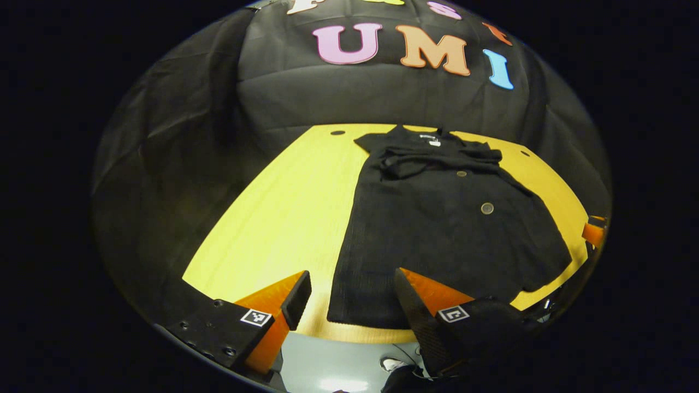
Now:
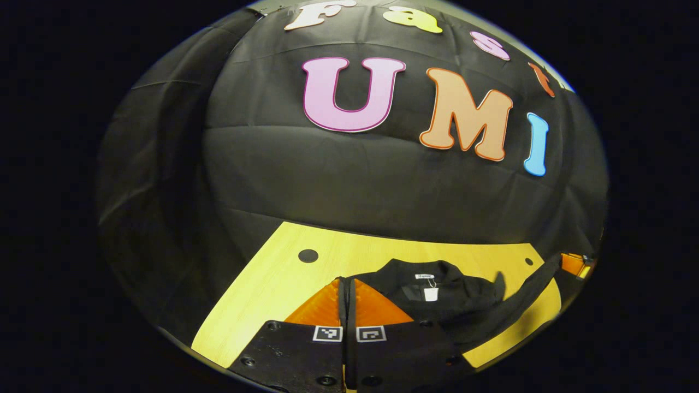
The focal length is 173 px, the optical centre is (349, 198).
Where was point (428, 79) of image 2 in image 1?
[398, 31]
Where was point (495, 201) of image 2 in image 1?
[472, 103]
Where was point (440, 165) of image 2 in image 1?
[421, 77]
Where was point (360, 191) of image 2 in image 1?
[368, 96]
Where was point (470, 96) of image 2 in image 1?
[429, 38]
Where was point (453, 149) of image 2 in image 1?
[427, 67]
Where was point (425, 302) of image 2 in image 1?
[430, 145]
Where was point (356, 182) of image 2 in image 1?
[365, 91]
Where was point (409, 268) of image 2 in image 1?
[414, 132]
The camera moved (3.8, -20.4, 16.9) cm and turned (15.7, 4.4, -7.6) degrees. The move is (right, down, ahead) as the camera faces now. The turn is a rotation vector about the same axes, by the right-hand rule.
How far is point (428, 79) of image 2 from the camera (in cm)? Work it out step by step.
In image 1: (398, 31)
Lens distortion: too large to triangulate
Depth ~ 25.5 cm
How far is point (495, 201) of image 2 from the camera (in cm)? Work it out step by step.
In image 1: (472, 103)
Lens distortion: too large to triangulate
Depth ~ 34.9 cm
